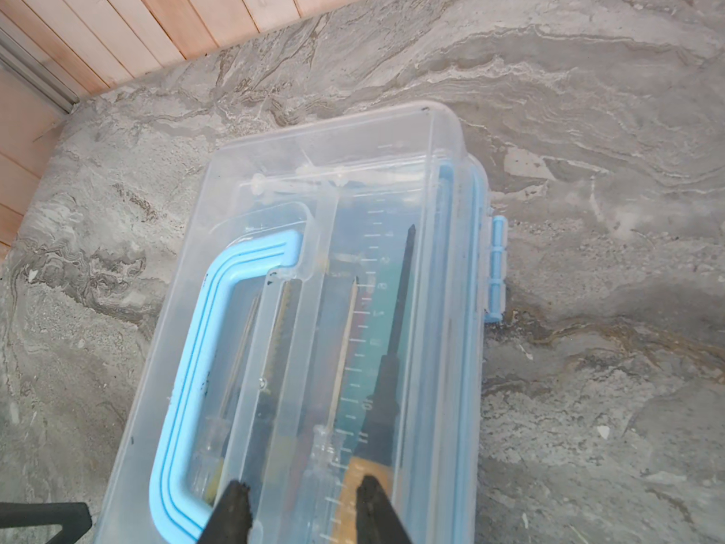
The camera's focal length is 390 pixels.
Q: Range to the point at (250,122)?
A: 413 millimeters
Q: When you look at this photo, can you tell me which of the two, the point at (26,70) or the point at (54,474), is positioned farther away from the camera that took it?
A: The point at (26,70)
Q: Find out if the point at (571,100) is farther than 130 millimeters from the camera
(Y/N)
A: Y
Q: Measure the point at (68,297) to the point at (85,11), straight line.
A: 389 millimeters
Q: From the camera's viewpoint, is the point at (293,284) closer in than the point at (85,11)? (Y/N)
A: Y
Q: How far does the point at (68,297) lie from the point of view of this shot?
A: 412 millimeters
